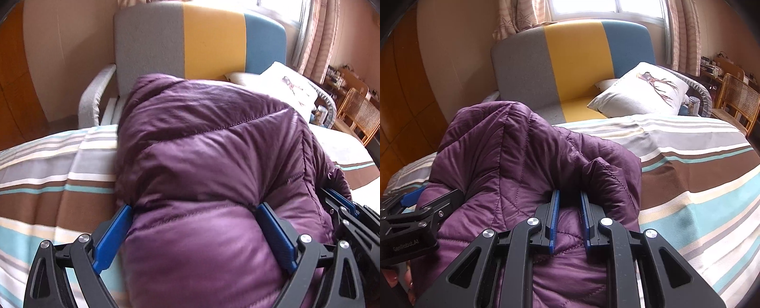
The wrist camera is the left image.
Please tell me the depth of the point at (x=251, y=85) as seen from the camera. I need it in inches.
~23.0 in
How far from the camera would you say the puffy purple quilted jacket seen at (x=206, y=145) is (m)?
~0.111 m
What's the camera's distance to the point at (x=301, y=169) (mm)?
~116 mm
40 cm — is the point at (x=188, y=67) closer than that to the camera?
Nope
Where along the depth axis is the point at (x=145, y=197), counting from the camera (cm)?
~10.4 cm
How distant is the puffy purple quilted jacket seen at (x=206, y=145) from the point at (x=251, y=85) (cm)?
~60.1 cm
